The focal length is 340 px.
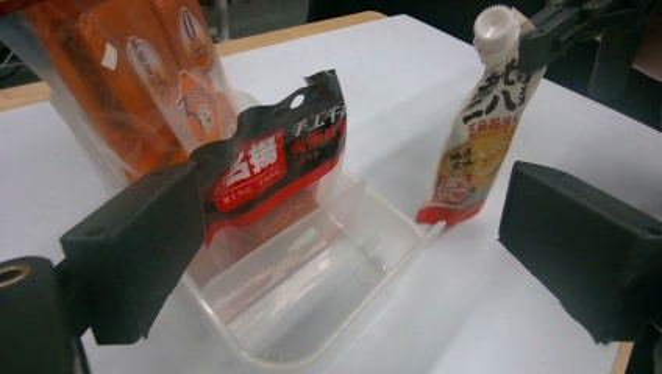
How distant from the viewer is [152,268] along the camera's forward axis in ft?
0.225

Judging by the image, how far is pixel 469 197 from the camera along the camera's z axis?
0.265 metres

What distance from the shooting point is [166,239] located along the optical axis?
0.242 feet

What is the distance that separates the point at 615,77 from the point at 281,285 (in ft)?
1.004

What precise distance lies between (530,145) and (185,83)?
397 mm

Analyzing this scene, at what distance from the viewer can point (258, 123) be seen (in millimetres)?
144

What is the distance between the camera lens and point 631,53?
0.254m

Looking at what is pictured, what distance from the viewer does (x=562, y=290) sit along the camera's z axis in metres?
0.075

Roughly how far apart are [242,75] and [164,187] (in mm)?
392

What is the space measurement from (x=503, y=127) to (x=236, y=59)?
358mm

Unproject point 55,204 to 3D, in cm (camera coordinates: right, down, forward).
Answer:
(-21.4, 1.4, 26.1)

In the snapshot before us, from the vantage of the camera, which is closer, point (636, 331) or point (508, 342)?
point (636, 331)

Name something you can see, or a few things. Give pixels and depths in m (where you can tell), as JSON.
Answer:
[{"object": "clear plastic container", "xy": [375, 257]}, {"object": "small black-and-red packet", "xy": [274, 164], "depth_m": 0.172}, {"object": "big orange bag", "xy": [147, 70], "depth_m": 0.170}, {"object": "white-capped spouted pouch", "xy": [476, 141], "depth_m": 0.232}]

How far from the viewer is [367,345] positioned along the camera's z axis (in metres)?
0.222

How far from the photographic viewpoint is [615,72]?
26.4cm

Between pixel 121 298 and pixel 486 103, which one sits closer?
pixel 121 298

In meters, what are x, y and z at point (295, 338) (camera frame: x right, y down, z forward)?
(-0.023, 0.098, 0.218)

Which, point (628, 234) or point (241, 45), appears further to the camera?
point (241, 45)
